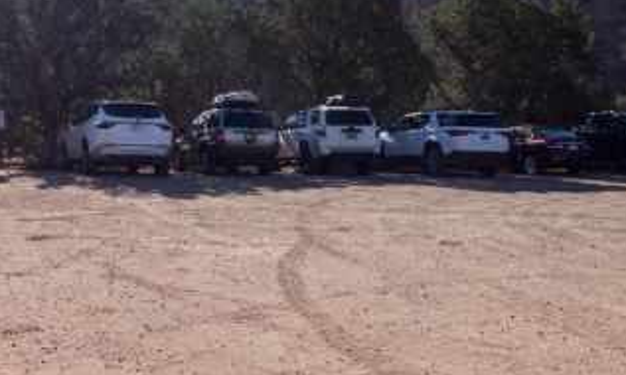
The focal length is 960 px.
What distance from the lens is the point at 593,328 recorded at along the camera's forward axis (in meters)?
7.34

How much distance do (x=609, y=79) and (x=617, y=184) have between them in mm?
39777

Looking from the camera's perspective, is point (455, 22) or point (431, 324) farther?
point (455, 22)

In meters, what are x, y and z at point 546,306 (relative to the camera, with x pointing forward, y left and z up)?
(8.11, -1.92, -0.98)

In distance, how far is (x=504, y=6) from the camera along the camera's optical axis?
34564 millimetres

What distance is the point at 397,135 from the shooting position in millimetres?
26359

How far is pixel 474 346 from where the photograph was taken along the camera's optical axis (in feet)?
22.1

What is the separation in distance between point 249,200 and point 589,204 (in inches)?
238

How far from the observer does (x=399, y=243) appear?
11.9 m

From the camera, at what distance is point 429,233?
12.9 meters

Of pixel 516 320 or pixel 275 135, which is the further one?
pixel 275 135

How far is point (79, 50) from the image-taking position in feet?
95.7

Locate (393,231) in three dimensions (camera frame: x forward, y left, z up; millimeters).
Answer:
(13075, -1085, -593)

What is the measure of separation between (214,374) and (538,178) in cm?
1994

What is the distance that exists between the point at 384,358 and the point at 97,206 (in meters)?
10.6

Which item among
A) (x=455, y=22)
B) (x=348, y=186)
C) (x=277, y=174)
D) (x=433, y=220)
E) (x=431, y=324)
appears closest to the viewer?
(x=431, y=324)

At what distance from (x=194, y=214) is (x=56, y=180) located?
306 inches

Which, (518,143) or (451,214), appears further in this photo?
(518,143)

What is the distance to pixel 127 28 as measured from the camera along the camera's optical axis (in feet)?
96.9

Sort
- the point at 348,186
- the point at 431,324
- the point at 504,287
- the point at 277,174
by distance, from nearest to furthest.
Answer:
the point at 431,324, the point at 504,287, the point at 348,186, the point at 277,174

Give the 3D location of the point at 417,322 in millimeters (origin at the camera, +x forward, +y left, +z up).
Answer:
(7485, -799, -1033)

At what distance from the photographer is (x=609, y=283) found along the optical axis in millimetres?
9269

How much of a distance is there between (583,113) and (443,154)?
1354 centimetres
